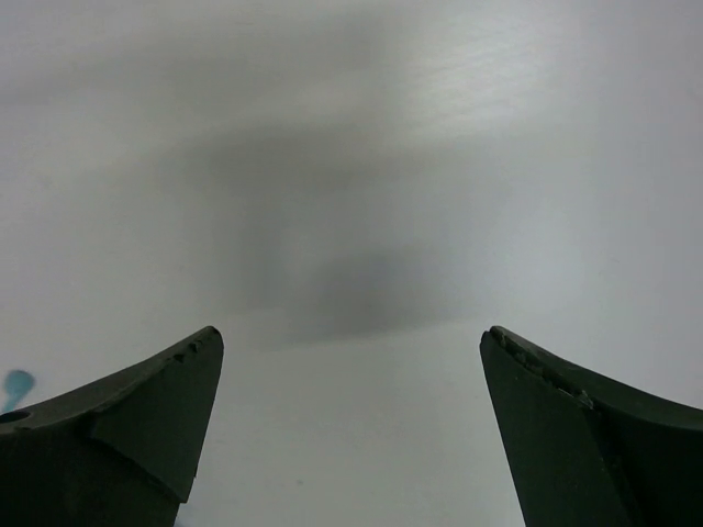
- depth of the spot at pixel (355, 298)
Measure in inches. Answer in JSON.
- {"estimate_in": 9.8}
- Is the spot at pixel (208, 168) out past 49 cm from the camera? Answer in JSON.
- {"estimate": false}
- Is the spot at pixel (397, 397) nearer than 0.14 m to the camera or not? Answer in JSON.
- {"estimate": false}
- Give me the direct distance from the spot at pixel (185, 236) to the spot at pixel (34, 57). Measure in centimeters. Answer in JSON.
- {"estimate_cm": 10.6}
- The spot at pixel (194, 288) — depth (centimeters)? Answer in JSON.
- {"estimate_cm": 24.9}
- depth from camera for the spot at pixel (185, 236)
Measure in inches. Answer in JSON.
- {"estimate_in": 9.3}
